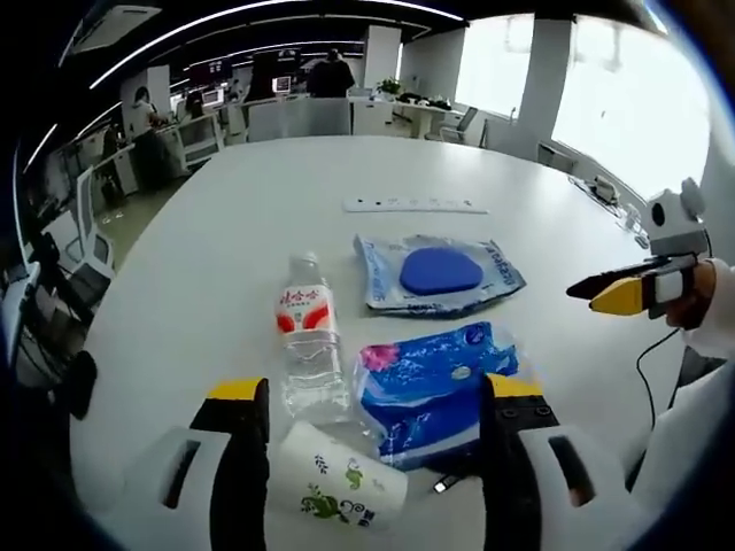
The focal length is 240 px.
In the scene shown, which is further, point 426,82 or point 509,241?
point 426,82

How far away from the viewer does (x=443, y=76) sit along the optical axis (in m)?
3.465

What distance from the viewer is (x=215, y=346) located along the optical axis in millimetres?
204

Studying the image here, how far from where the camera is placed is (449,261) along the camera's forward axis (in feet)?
1.004

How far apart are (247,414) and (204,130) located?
2608 mm

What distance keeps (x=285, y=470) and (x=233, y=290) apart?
0.728ft

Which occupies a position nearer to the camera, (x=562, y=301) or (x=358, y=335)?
(x=358, y=335)

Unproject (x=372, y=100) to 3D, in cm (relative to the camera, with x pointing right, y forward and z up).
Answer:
(-2.3, 252.5, 219.8)

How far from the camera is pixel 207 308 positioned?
23.5 centimetres

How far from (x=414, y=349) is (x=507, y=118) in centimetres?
358.4

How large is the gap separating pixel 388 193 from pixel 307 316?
35.1 cm

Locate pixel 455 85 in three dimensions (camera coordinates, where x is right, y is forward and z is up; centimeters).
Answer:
(146.9, 325.2, 341.0)

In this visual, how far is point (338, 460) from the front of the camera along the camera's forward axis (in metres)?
0.108

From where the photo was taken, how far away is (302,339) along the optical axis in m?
0.169

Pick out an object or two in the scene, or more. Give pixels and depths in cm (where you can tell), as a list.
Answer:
- blue tissue pack [434, 387]: 16.9 cm
- white power strip [415, 206]: 43.5 cm
- white table [207, 264]: 28.4 cm
- white paper cup [337, 491]
- clear water bottle [310, 348]

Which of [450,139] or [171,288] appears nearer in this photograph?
[171,288]

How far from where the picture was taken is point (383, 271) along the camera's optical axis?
285 mm

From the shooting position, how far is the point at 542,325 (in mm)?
258
